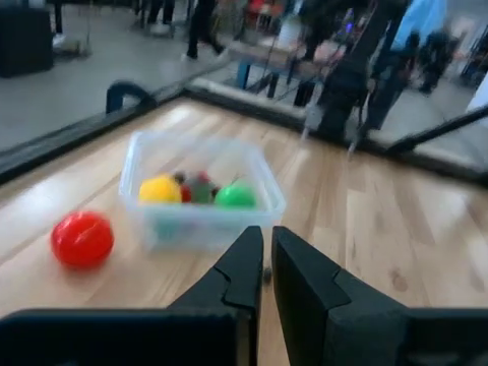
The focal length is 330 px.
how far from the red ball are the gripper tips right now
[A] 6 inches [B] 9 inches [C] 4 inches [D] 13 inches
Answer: [B]
